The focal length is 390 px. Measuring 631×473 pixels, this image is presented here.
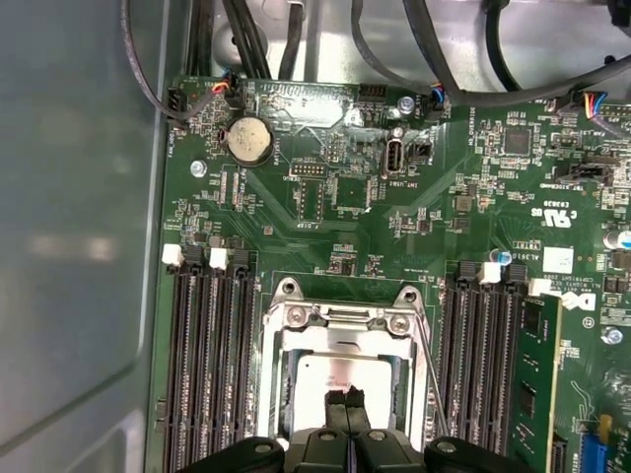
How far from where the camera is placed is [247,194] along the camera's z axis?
7.18 inches

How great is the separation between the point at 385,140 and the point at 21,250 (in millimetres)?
144

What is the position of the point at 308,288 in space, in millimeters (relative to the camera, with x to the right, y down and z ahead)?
(-3, 21, 181)

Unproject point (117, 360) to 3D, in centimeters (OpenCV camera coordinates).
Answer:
(-8.0, 4.8, 15.8)

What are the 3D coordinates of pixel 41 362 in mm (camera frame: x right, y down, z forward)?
(-81, 36, 115)

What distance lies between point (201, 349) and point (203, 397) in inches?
0.91

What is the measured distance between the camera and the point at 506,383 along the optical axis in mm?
174

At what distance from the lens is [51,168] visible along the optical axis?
0.11 meters

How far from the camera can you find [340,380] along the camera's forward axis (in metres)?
0.17

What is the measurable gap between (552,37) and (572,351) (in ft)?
0.50

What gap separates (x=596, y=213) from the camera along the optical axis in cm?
17.7

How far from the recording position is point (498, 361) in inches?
6.86

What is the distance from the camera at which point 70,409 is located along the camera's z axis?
0.13 m

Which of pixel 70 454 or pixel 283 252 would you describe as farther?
pixel 283 252

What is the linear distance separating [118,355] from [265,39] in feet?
0.54

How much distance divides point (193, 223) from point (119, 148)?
0.05 m

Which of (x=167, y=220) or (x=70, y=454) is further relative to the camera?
(x=167, y=220)

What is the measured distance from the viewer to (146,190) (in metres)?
0.17

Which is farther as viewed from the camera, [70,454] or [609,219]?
[609,219]

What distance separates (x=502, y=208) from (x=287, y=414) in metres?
0.14

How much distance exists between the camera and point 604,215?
176 mm
